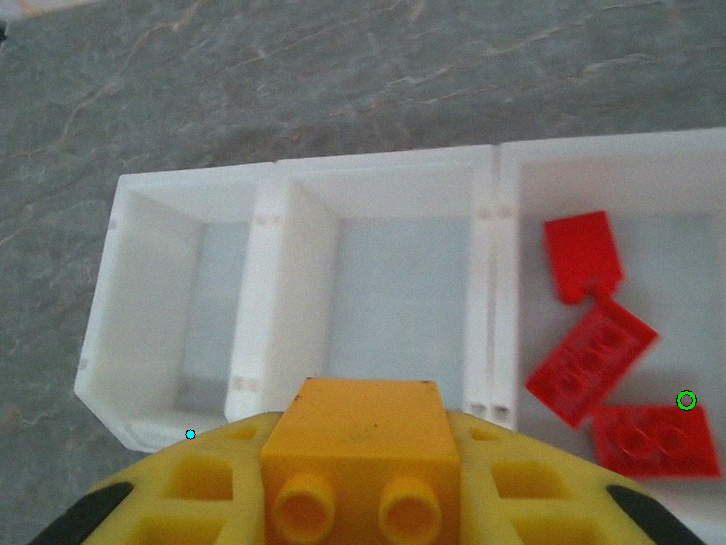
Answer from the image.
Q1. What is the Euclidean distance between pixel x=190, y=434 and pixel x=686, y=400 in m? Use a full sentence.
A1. The segment joining pixel x=190, y=434 and pixel x=686, y=400 has a length of 0.282 m.

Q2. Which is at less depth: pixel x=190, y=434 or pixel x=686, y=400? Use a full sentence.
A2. Comparing pixel x=190, y=434 and pixel x=686, y=400, the smaller distance from the camera belongs to pixel x=686, y=400.

